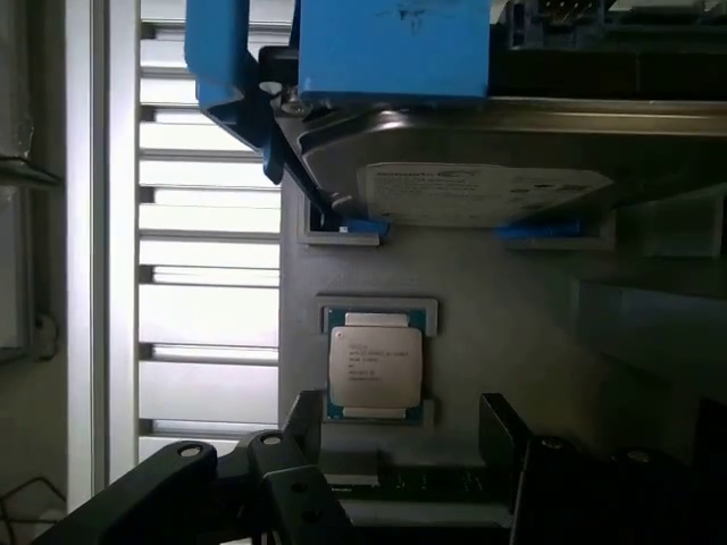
What's the distance to the cpu at pixel [375, 361] from the camera position? Tell me briefly. 0.205 m.
distance camera the upright silver hard drive at pixel [477, 187]
Tell me briefly. Maybe 0.116 m.
Is the distance from the camera to the spot at [90, 360] greater than the distance to the spot at [311, 237]? Return a boolean. True
